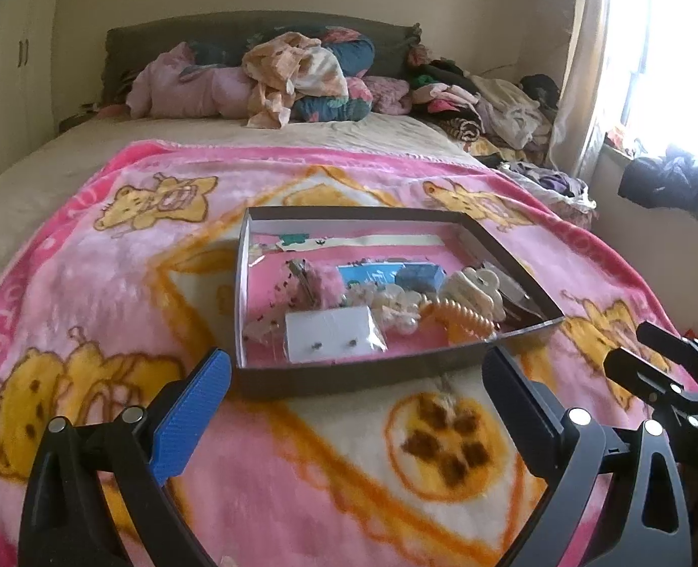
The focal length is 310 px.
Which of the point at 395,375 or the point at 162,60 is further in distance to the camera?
the point at 162,60

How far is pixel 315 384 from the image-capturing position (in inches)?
7.89

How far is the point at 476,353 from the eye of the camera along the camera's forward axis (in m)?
0.230

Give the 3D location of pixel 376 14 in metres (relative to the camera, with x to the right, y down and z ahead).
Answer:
(0.180, -1.814, 1.513)

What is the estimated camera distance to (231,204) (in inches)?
16.44

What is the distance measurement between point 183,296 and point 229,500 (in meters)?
0.190

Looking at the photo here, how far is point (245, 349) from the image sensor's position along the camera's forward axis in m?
0.214

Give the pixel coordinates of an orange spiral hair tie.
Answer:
(461, 315)

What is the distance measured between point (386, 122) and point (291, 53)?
1.677 feet

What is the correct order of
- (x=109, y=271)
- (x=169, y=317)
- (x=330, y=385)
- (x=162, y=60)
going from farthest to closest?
(x=162, y=60) → (x=109, y=271) → (x=169, y=317) → (x=330, y=385)

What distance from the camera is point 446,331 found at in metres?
0.273

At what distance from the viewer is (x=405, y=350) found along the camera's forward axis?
253 millimetres

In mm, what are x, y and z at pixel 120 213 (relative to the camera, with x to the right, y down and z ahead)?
(-350, -100, 370)

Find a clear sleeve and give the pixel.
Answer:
(330, 335)

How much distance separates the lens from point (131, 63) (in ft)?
4.024

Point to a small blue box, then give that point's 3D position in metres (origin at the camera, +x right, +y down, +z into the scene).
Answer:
[418,277], at (0.064, -0.005, 0.283)

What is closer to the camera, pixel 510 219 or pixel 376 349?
pixel 376 349

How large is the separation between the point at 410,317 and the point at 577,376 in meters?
0.187

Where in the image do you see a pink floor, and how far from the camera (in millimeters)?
(296, 466), 167 millimeters

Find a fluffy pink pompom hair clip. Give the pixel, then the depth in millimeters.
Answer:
[322,285], 226 millimeters

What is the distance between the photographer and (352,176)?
552 mm

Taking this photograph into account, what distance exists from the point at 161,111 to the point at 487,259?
1373mm
